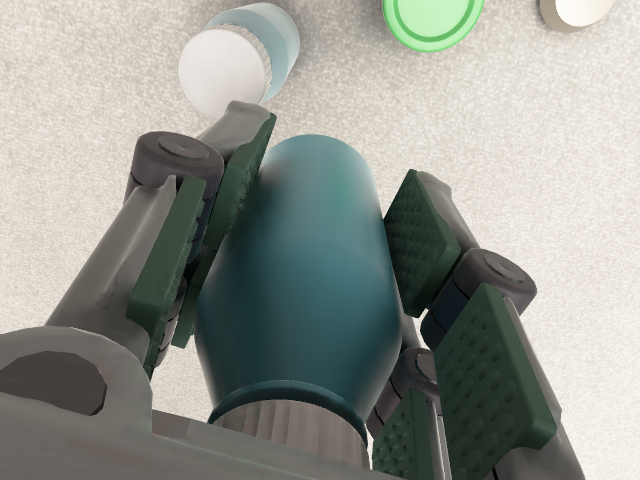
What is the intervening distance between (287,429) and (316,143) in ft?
0.318

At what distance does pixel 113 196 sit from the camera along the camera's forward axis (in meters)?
0.333

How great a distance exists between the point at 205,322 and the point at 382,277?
0.035 m

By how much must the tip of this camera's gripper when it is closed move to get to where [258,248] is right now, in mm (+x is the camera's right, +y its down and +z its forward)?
(-9, 1, -41)

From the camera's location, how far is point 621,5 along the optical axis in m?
0.264

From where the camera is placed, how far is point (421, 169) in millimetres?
315

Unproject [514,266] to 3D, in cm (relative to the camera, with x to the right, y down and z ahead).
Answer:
(4.0, 0.6, 9.7)

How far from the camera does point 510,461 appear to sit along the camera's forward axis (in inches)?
2.37

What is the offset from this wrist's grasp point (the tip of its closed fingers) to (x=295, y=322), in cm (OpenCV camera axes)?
(-0.2, 1.3, -5.2)

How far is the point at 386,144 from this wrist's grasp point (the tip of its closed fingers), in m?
0.195

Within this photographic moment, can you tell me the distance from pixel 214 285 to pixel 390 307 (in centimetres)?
3.4

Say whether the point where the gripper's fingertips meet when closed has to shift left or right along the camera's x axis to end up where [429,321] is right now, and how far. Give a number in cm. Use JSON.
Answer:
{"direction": "right", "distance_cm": 2.6}

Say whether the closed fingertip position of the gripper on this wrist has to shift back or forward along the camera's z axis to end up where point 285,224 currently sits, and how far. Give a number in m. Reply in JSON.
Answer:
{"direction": "back", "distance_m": 0.035}

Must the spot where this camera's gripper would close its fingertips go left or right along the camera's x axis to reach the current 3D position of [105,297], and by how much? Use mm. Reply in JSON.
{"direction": "left", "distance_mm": 21}

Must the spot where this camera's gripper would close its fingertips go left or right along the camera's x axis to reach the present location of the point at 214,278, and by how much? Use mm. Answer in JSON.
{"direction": "left", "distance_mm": 18}

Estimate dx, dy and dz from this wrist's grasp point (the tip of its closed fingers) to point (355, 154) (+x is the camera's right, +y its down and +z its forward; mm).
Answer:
(14, -28, 18)

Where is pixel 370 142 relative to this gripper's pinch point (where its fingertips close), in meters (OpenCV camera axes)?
(0.036, -0.065, 0.178)

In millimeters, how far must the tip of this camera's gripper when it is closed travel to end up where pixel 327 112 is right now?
189

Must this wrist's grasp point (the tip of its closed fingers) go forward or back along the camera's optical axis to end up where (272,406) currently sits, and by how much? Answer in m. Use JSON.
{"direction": "back", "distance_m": 0.064}

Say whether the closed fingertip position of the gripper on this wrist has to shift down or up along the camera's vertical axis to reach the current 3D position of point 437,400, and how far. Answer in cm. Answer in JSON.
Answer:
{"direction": "down", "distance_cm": 3.5}
